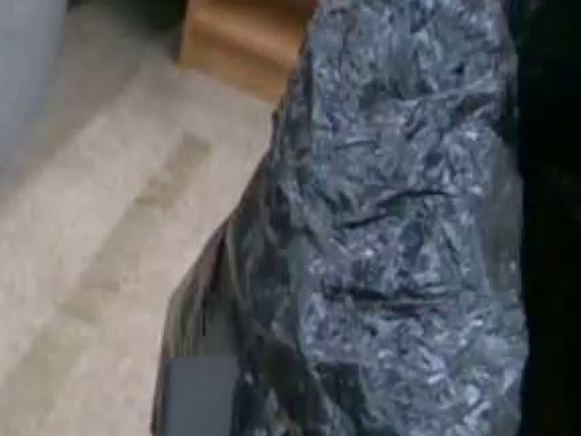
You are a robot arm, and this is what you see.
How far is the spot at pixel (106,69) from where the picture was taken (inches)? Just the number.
39.8
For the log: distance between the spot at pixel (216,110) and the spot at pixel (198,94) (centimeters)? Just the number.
4.5
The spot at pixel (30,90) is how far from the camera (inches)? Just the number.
30.0
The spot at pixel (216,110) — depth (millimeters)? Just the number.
1032
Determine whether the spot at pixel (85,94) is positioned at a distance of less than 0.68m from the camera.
No
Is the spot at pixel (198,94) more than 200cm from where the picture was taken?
No
